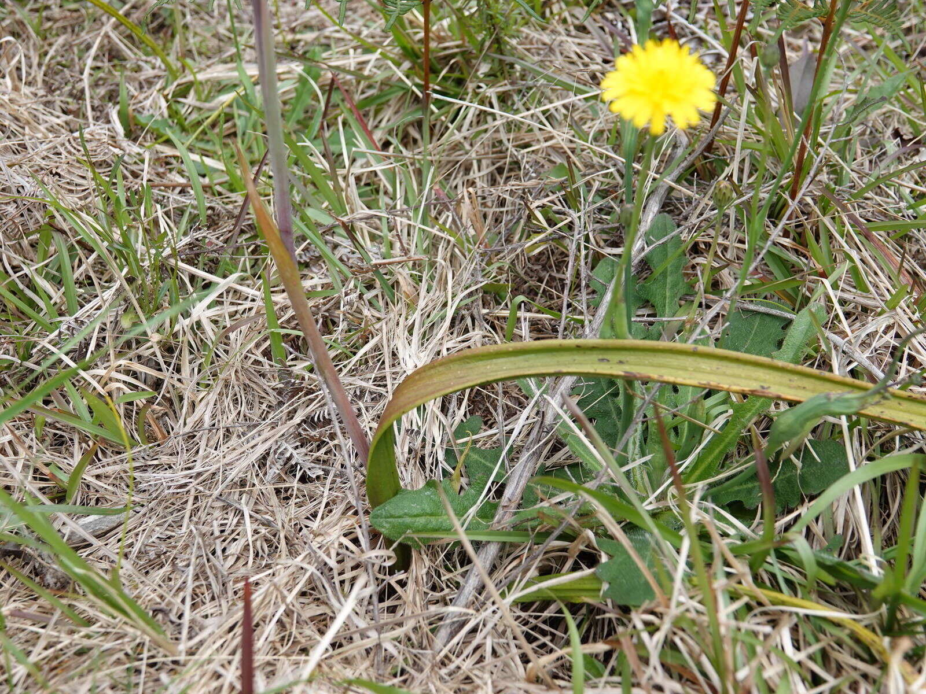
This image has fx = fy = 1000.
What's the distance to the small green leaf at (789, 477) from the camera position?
11.6 inches
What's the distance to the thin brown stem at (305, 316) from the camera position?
10.5 inches
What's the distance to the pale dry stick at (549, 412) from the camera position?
12.1 inches
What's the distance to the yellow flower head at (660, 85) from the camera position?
9.2 inches
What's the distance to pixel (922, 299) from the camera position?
12.9 inches
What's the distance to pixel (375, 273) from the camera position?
14.1 inches
